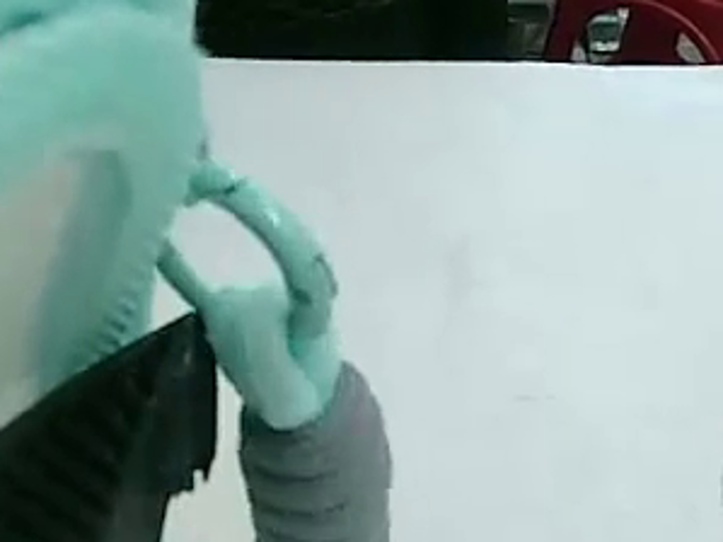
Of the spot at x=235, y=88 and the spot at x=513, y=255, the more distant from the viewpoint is the spot at x=235, y=88.
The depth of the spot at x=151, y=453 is 113 mm.
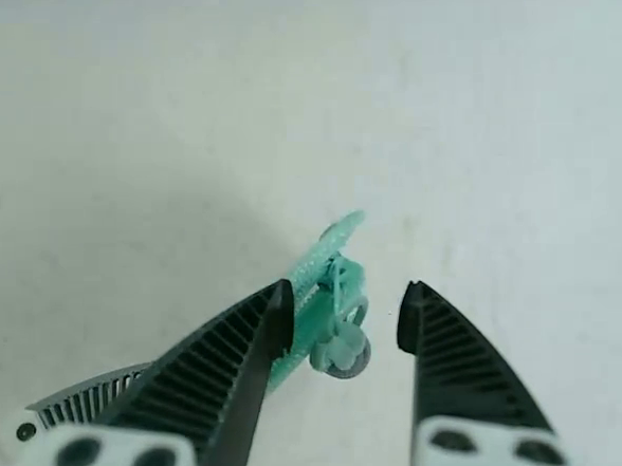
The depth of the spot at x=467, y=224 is 333 mm.
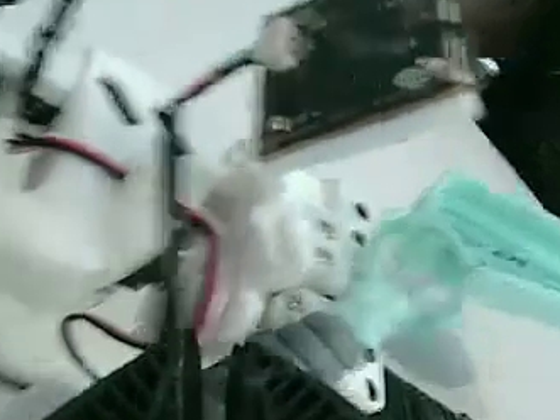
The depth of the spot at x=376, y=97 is 129 mm.
